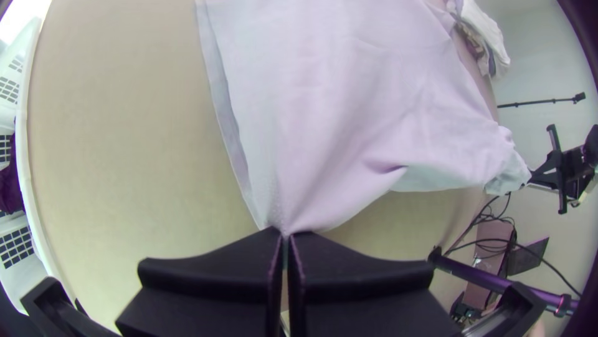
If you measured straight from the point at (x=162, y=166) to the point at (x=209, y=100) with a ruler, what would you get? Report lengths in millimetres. 87 mm
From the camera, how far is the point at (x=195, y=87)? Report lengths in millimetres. 207 mm
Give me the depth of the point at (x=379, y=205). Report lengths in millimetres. 281 mm
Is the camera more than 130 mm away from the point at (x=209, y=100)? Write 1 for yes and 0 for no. 1
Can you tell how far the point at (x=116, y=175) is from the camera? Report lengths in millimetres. 184 mm
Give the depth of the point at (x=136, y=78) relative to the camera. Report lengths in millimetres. 185 mm
